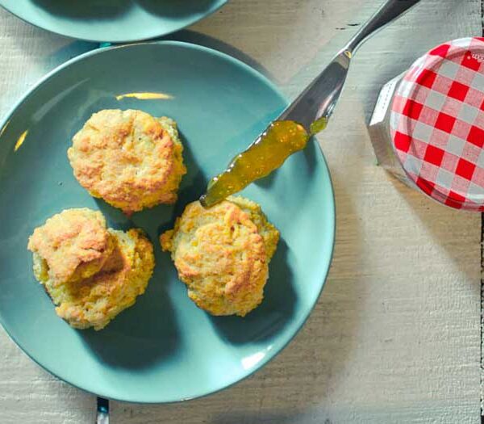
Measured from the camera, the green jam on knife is 50 cm away.
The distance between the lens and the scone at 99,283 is 49 cm.
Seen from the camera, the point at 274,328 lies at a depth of 51 cm.
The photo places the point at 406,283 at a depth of 55 cm.
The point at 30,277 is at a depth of 51 cm.
